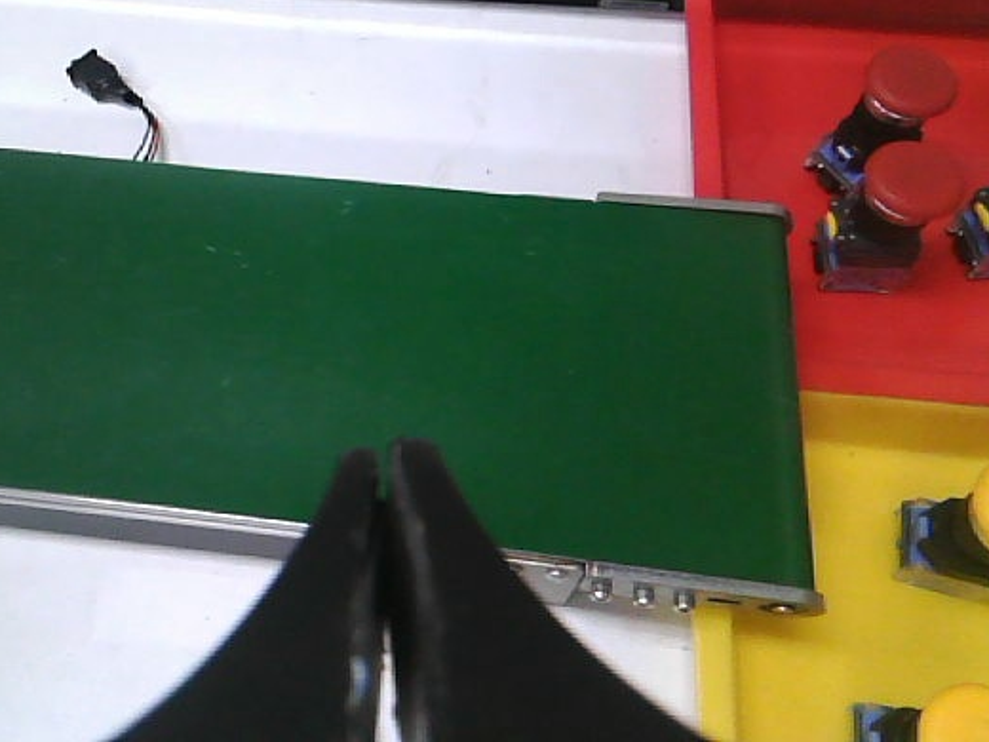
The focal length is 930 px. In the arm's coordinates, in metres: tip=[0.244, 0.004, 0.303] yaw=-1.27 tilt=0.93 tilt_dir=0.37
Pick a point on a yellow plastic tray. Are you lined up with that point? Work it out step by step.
Yellow plastic tray: pixel (891, 642)
Going straight down, the gripper lands at: (466, 729)
Gap right in the picture ≈ 0.161 m
Gap up in the picture ≈ 0.031 m
Picture right, in the arm's axes = (cos(yaw), sin(yaw)) = (cos(-1.27), sin(-1.27)) = (0.296, -0.955)
Picture up, in the arm's axes = (-sin(yaw), cos(yaw)) = (0.955, 0.296)
Move = gap right * picture right + gap up * picture up = 0.161 * (0.296, -0.955) + 0.031 * (0.955, 0.296) = (0.077, -0.145) m
Goal = tip + move = (0.244, 0.004) + (0.077, -0.145) = (0.321, -0.141) m
Length of the move = sqrt(0.077^2 + (-0.145)^2) = 0.164 m
Lined up (within 0.02 m)? 0.164 >= 0.02, so no
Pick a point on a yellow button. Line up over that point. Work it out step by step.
Yellow button: pixel (959, 712)
Going straight down, the gripper lands at: (466, 729)
Gap right in the picture ≈ 0.150 m
Gap up in the picture ≈ -0.003 m
Picture right, in the arm's axes = (cos(yaw), sin(yaw)) = (cos(-1.27), sin(-1.27)) = (0.296, -0.955)
Picture up, in the arm's axes = (-sin(yaw), cos(yaw)) = (0.955, 0.296)
Move = gap right * picture right + gap up * picture up = 0.150 * (0.296, -0.955) + (-0.003) * (0.955, 0.296) = (0.042, -0.144) m
Goal = tip + move = (0.244, 0.004) + (0.042, -0.144) = (0.286, -0.140) m
Length of the move = sqrt(0.042^2 + (-0.144)^2) = 0.150 m
Lined up to begin with (within 0.02 m)? 0.150 >= 0.02, so no
